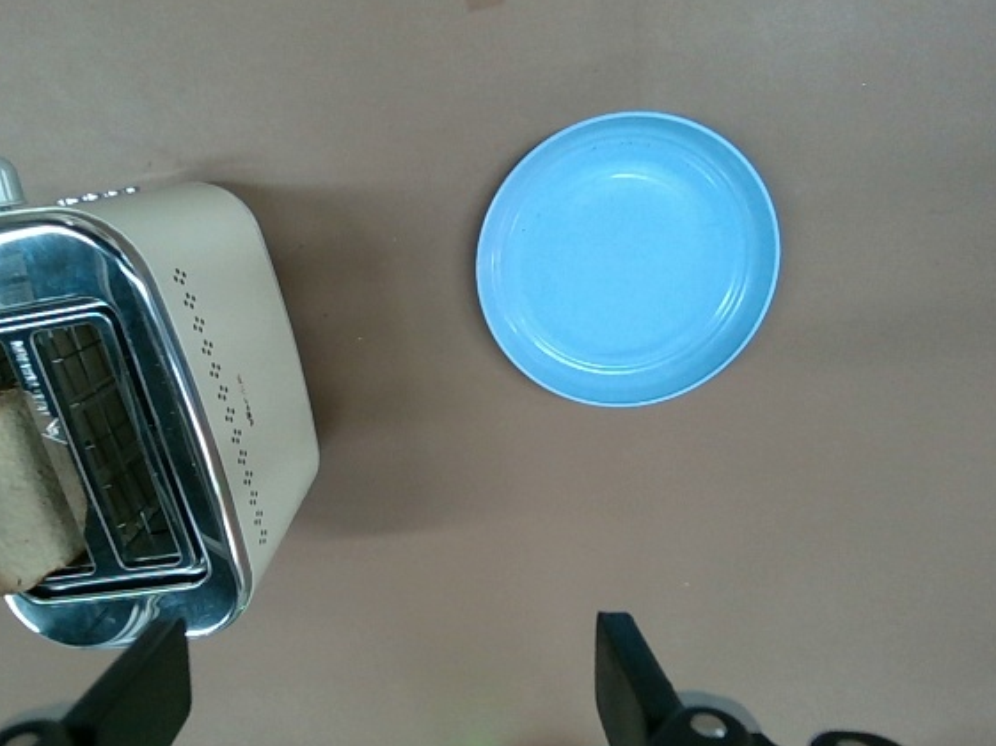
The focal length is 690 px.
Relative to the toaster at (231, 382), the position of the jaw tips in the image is lower.
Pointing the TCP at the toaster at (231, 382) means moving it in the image up.
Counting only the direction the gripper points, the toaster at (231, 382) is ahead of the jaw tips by 229mm.
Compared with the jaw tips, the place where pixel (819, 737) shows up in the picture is lower.
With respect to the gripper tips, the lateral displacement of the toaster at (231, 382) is 108mm to the left.
